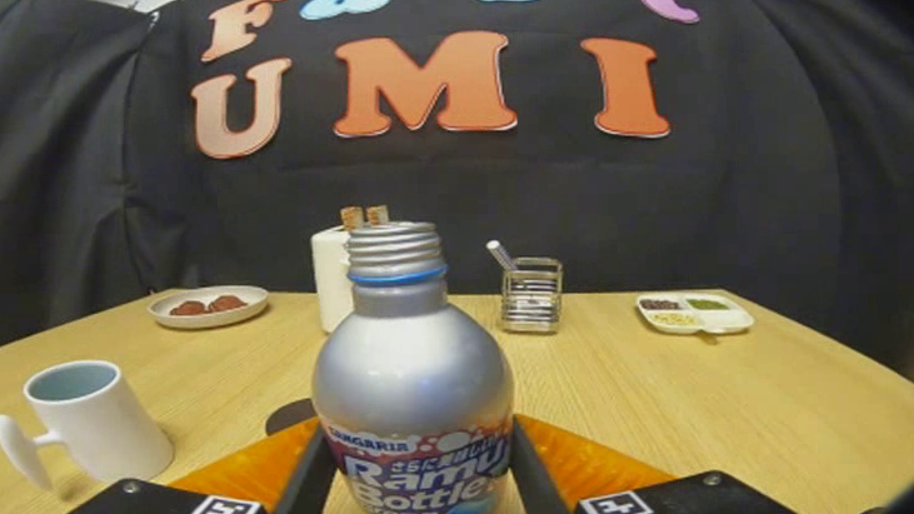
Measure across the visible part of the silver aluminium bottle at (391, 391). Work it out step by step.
Real size ≈ 5.9 cm
Edges: (313, 391), (513, 391)
Size in the image = 513 − 313 = 200 px
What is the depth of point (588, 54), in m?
0.606
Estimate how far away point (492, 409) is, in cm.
11.0
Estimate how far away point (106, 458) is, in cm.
15.5
